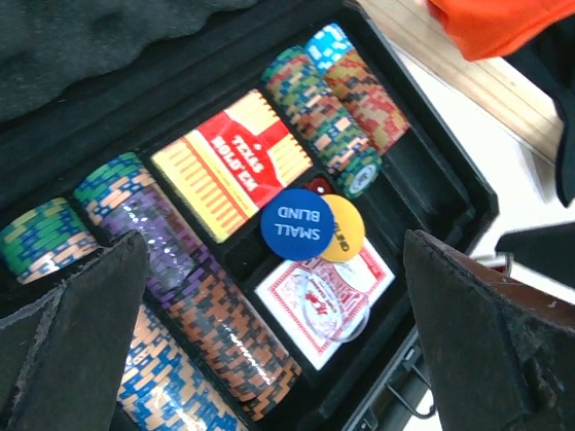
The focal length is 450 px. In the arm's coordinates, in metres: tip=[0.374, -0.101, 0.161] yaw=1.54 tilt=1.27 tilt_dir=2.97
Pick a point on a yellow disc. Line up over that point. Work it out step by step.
Yellow disc: pixel (348, 241)
Spot straight below the gripper: (195, 283)
Gap right in the picture ≈ 0.109 m
Gap up in the picture ≈ 0.038 m
Picture right, in the arm's axes = (cos(yaw), sin(yaw)) = (cos(1.54), sin(1.54)) = (0.031, 1.000)
Picture up, in the arm's axes = (-sin(yaw), cos(yaw)) = (-1.000, 0.031)
Move = gap right · picture right + gap up · picture up = 0.109 · (0.031, 1.000) + 0.038 · (-1.000, 0.031) = (-0.035, 0.110) m
New position = tip + move = (0.374, -0.101) + (-0.035, 0.110) = (0.339, 0.009) m
Distance to move = √((-0.035)² + 0.110²) = 0.115 m
Lined up before moving (within 0.02 m)? 0.115 ≥ 0.02, so no
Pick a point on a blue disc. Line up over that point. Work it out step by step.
Blue disc: pixel (295, 215)
Spot straight below the gripper: (195, 283)
Gap right in the picture ≈ 0.067 m
Gap up in the picture ≈ 0.050 m
Picture right, in the arm's axes = (cos(yaw), sin(yaw)) = (cos(1.54), sin(1.54)) = (0.031, 1.000)
Picture up, in the arm's axes = (-sin(yaw), cos(yaw)) = (-1.000, 0.031)
Move = gap right · picture right + gap up · picture up = 0.067 · (0.031, 1.000) + 0.050 · (-1.000, 0.031) = (-0.048, 0.069) m
New position = tip + move = (0.374, -0.101) + (-0.048, 0.069) = (0.326, -0.032) m
Distance to move = √((-0.048)² + 0.069²) = 0.084 m
Lined up before moving (within 0.02 m)? 0.084 ≥ 0.02, so no
